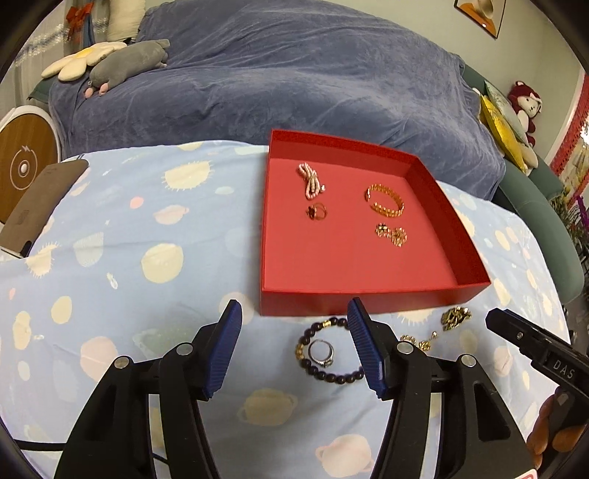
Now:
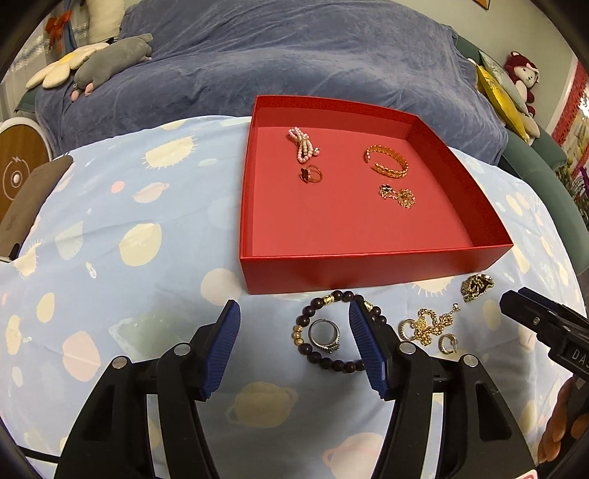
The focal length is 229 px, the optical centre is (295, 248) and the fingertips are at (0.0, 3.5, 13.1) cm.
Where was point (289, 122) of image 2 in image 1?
[299, 156]
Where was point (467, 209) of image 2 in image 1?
[453, 248]
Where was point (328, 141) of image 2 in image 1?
[334, 177]
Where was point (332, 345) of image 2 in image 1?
[327, 361]
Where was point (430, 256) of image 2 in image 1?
[415, 293]
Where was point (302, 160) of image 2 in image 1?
[309, 196]
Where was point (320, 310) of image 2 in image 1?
[319, 332]
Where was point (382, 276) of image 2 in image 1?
[372, 306]
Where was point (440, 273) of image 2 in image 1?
[423, 305]
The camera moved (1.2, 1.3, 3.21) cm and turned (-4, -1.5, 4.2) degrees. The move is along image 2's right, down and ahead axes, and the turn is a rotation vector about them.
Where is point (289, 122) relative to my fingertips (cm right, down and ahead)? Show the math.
In image 1: (299, 156)
Lens distortion: too large to triangulate
Depth ≈ 27.9 cm
Right of the camera ≈ -0.9 cm
Down from the camera ≈ -17.1 cm
Offset = (right, down, depth) - fingertips = (-0.9, -17.1, 27.9) - (0.0, 3.5, 13.1) = (-0.9, -20.6, 14.8) cm
If I closed now, would that point be between the fingertips? no
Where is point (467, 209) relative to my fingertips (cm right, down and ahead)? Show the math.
In image 1: (453, 248)
Lens distortion: too large to triangulate
Depth ≈ 20.8 cm
Right of the camera ≈ 19.9 cm
Down from the camera ≈ -4.5 cm
Offset = (right, down, depth) - fingertips = (19.9, -4.5, 20.8) - (0.0, 3.5, 13.1) = (19.9, -8.0, 7.7) cm
If I closed now, would that point be between the fingertips? no
